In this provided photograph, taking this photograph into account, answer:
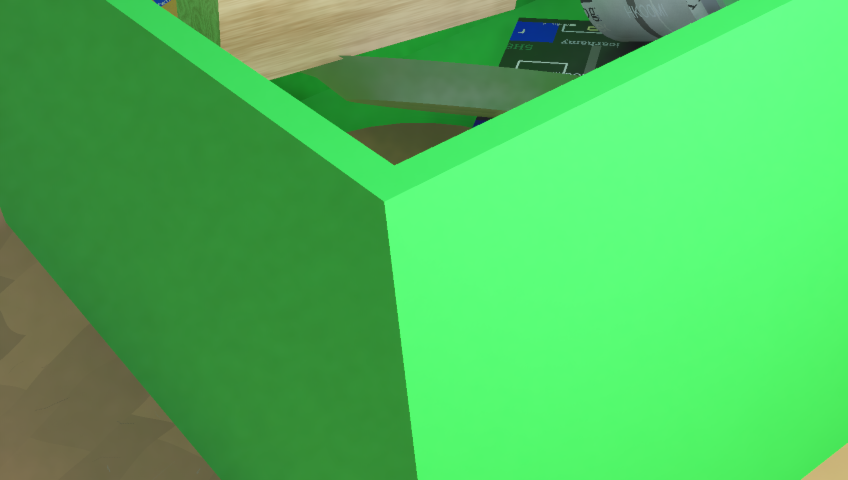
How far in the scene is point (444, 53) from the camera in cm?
74.8

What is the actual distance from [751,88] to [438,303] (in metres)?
0.108

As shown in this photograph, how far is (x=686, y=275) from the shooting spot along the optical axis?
327mm

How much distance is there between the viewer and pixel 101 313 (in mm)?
527

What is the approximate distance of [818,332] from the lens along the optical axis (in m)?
0.398

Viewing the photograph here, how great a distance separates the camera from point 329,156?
25.4 centimetres

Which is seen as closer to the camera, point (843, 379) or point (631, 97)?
point (631, 97)

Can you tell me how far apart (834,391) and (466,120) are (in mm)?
308

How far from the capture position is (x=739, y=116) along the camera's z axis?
0.306m

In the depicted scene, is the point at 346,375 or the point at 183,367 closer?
the point at 346,375

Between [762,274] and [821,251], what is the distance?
0.031m

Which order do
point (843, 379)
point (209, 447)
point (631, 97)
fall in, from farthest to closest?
1. point (209, 447)
2. point (843, 379)
3. point (631, 97)

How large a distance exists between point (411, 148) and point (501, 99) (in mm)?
97

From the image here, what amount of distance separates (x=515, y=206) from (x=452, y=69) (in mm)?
218

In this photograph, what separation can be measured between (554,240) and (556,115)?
0.035 metres

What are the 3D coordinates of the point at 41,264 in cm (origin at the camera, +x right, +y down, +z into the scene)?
(-20.1, 1.3, 60.1)

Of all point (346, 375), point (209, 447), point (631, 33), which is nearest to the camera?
point (346, 375)

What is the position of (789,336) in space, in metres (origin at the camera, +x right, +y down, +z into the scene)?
(0.123, 0.033, 0.385)

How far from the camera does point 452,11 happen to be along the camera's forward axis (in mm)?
501

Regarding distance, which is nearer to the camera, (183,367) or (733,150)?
(733,150)

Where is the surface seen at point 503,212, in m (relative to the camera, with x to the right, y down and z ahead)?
(0.018, -0.006, 0.264)

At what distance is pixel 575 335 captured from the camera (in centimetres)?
30.5

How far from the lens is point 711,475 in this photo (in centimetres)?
39.7
